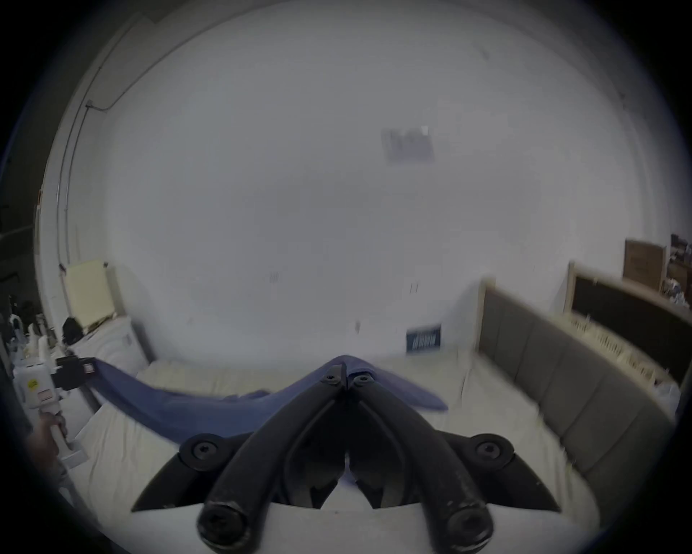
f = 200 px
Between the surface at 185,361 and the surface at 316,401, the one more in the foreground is the surface at 316,401.
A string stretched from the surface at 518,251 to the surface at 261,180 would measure 1264 millimetres.
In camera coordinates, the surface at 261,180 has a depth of 773 millimetres.
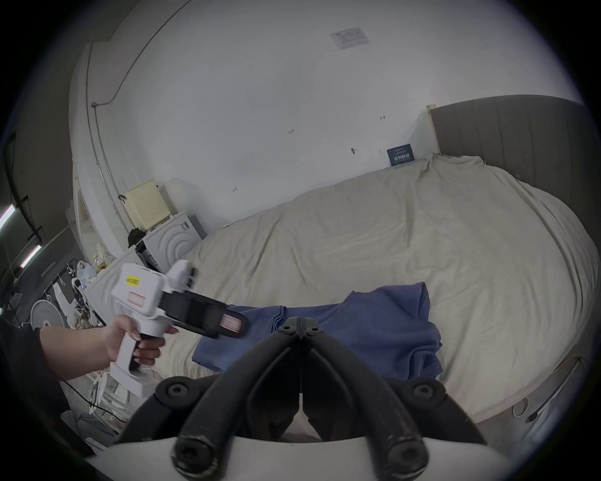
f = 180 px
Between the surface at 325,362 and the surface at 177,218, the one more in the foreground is the surface at 325,362.
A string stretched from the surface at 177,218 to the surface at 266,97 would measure 1280 millimetres.
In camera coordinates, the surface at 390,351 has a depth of 173 millimetres.
